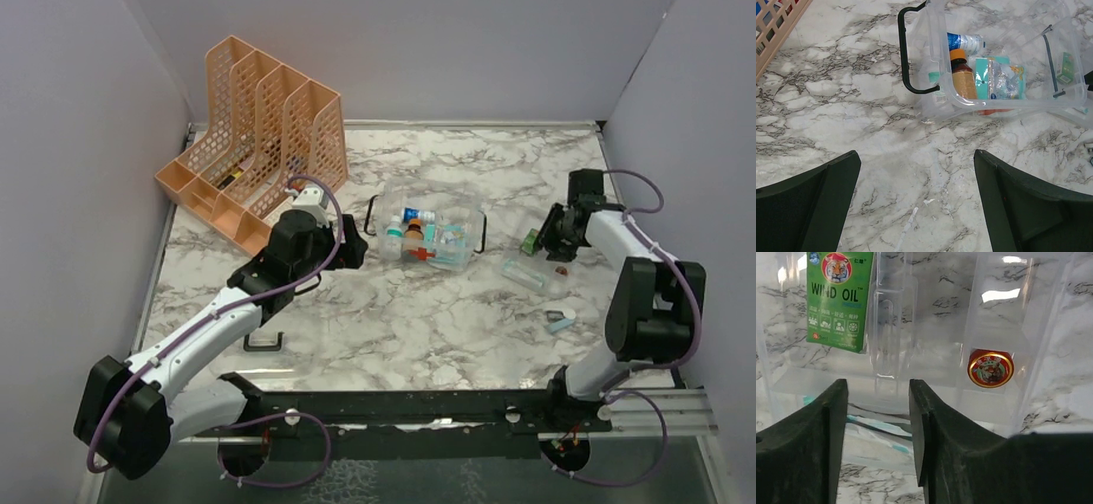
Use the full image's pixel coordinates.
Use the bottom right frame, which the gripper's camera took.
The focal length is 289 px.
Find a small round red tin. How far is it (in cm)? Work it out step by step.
Location: (990, 368)
Endpoints: (967, 367), (1013, 371)
Size in the image = √((1013 - 967)² + (371 - 367)²) = 46 px
True size ≈ 2.6 cm
Distance from the camera = focal length · true size / size in the image = 289 · 2.6 / 46 = 16.3 cm
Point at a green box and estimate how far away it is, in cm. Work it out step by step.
Location: (839, 292)
Endpoints: (806, 289), (867, 297)
Size in the image = √((867 - 806)² + (297 - 289)²) = 62 px
True size ≈ 3.2 cm
Distance from the camera = focal length · true size / size in the image = 289 · 3.2 / 62 = 14.9 cm
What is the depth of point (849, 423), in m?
0.210
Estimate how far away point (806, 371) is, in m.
0.201
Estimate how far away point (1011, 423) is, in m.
0.192
